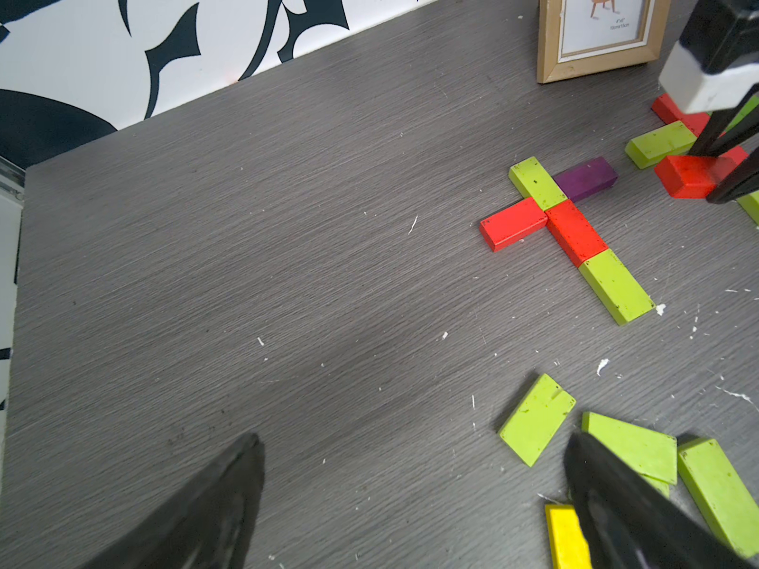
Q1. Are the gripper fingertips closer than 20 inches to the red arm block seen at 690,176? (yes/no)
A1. yes

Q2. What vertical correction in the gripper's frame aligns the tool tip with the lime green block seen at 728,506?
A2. down 14.0 centimetres

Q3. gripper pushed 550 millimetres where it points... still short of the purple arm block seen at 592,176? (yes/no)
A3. no

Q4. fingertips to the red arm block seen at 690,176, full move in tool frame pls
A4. right 19.6 centimetres, up 4.4 centimetres and forward 16.4 centimetres

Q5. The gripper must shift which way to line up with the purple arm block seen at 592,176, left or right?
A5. right

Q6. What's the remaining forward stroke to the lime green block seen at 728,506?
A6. 6.1 centimetres

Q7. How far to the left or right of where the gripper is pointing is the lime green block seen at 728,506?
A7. right 21.4 centimetres

